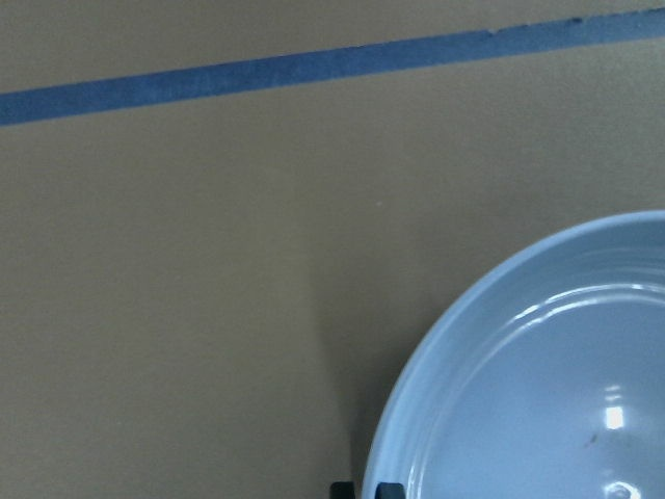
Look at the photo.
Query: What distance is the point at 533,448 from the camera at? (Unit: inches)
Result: 6.3 inches
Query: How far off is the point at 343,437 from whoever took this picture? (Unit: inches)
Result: 6.5 inches
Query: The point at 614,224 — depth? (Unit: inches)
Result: 5.9 inches
